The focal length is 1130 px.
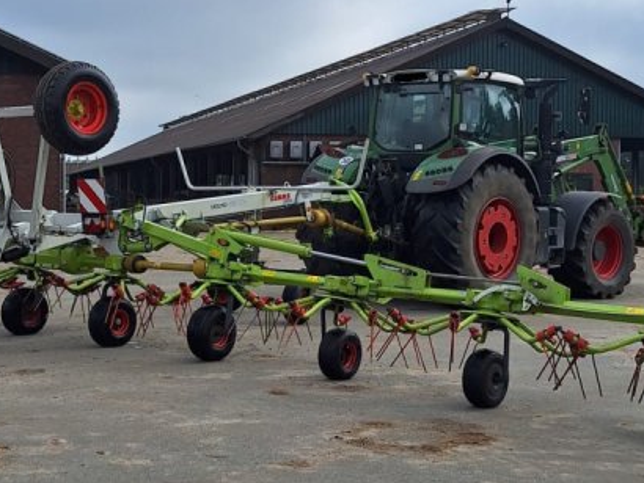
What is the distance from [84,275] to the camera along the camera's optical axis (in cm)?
1020

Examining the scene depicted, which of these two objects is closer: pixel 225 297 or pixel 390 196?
pixel 225 297

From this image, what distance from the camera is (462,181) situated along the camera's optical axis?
11.3m

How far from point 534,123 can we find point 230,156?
852 inches

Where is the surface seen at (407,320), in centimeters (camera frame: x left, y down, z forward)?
(-58, 54, 781)

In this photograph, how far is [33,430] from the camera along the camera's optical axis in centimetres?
618

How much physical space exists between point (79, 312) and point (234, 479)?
697cm

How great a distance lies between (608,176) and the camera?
49.6 feet

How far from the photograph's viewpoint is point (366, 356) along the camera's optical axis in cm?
901

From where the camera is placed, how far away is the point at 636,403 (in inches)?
287

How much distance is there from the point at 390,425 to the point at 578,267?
743cm

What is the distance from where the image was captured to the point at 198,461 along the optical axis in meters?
5.56

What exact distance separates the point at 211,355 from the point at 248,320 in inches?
107

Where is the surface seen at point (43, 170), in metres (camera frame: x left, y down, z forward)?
(2.37, -0.61, 9.46)

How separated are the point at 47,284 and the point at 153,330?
3.56ft

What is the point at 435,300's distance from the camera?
25.0ft

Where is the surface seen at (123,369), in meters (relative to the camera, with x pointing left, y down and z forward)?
(1.45, 0.93, 8.21)

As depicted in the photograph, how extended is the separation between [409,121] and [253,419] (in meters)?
6.62

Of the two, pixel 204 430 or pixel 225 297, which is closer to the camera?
pixel 204 430

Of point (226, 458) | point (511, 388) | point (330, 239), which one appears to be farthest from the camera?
point (330, 239)

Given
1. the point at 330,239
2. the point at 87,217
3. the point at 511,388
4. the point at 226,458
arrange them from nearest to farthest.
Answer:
the point at 226,458
the point at 511,388
the point at 87,217
the point at 330,239

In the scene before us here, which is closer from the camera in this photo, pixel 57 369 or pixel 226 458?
pixel 226 458

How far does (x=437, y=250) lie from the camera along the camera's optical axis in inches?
445
